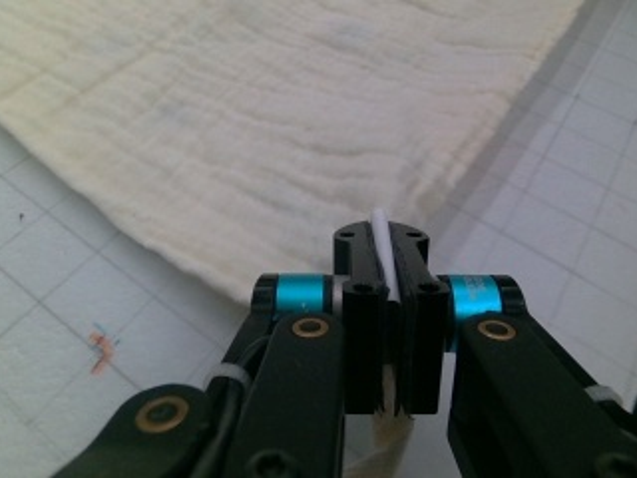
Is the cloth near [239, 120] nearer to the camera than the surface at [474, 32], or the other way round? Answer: The nearer one is the cloth near [239, 120].
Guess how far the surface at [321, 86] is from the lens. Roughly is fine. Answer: 17 cm, roughly.
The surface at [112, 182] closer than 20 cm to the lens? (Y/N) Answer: Y.
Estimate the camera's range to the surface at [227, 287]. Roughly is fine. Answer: It's about 13 cm away.
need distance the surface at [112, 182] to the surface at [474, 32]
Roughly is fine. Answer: About 16 cm apart.
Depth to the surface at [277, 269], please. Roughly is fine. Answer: Around 13 cm.
